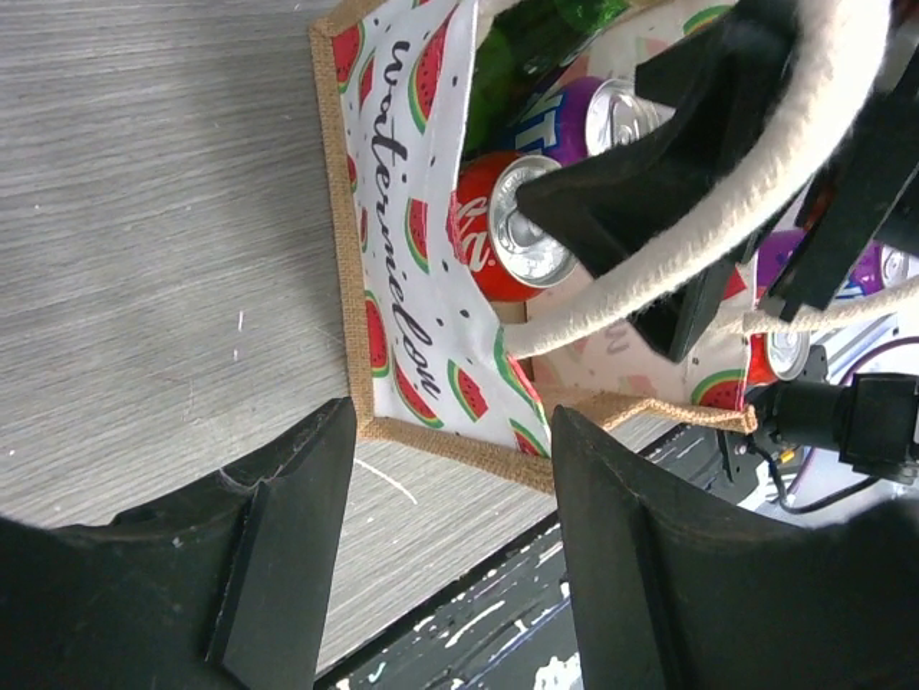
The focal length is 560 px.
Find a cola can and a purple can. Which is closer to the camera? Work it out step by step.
Cola can: at (511, 258), depth ~ 22.4 cm
Purple can: at (882, 266), depth ~ 42.7 cm
Depths: 22.4 < 42.7
Closer: cola can
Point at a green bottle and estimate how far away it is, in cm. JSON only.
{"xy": [534, 39], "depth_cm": 20.3}
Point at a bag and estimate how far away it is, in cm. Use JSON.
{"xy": [441, 387], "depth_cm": 23.5}
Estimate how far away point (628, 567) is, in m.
0.082
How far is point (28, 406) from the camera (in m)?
0.236
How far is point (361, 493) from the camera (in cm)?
32.3
